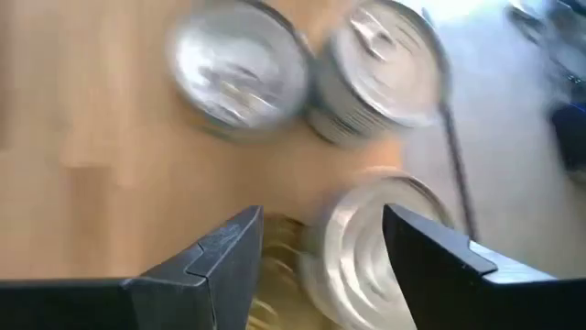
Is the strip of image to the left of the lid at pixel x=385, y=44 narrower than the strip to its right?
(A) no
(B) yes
(A) no
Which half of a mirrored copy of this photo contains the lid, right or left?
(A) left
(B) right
(A) left
